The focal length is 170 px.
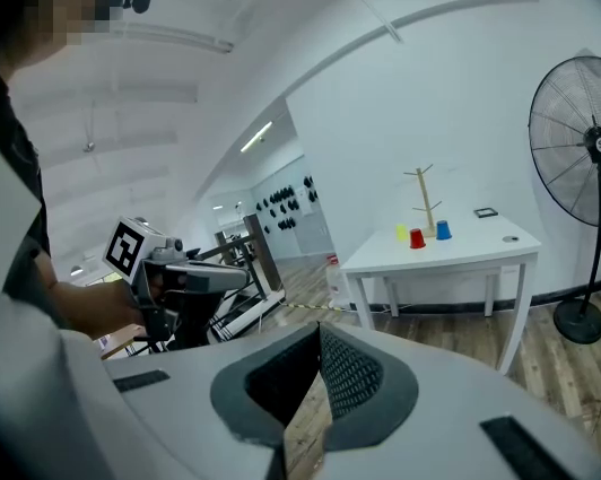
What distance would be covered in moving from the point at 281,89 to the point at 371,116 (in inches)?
34.25

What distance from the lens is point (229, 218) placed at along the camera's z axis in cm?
473.4

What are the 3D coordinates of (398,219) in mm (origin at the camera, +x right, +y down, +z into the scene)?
(686, -146, 1077)

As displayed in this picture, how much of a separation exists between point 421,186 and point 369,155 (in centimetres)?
49.8

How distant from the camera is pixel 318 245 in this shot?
422.3 cm

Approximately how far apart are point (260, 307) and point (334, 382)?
242.9 cm

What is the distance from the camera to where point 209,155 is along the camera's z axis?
2.342 meters

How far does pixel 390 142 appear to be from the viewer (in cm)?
94.1

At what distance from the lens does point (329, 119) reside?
1146 millimetres

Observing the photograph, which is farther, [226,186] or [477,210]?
[226,186]

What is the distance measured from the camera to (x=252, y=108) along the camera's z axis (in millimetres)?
1523

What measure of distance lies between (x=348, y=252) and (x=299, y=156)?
3.041 metres

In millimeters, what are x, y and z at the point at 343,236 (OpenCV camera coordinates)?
(370, -30, 1417)

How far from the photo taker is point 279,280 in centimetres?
253.4

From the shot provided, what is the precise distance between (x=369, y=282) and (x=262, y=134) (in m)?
3.730

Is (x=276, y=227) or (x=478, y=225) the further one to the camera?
(x=276, y=227)

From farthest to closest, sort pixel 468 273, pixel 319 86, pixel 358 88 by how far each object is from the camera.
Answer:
pixel 319 86, pixel 358 88, pixel 468 273

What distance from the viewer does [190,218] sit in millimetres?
4046

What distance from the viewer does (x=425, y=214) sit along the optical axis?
944 mm

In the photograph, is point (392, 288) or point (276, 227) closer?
point (392, 288)

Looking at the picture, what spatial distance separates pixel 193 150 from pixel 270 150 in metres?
1.780

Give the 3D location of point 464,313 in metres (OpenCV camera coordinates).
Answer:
(1.225, 0.567, 0.881)

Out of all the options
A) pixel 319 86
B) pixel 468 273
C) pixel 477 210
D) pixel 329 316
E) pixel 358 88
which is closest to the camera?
pixel 477 210
